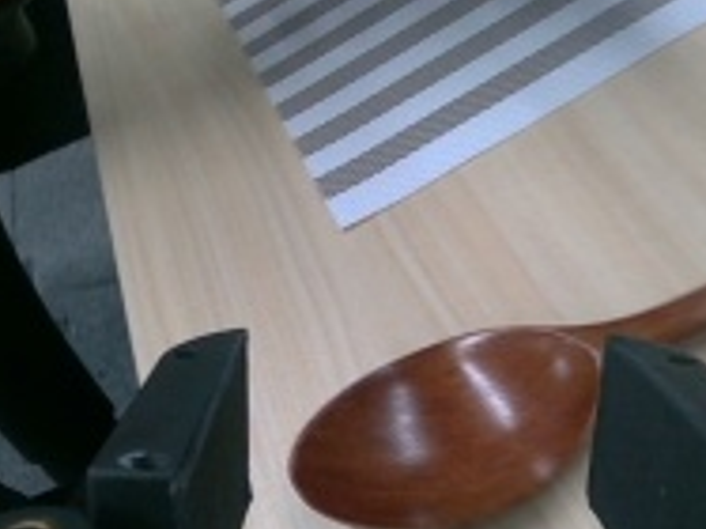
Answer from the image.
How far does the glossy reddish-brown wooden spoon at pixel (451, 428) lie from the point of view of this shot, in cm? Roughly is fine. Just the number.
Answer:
17
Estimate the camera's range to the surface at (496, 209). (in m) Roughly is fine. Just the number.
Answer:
0.22
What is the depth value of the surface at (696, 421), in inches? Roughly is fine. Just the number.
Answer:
3
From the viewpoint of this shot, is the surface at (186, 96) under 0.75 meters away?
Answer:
yes
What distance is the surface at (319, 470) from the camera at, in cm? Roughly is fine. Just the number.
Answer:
17
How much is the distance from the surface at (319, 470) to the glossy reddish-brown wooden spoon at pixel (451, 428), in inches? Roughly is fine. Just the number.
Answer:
1
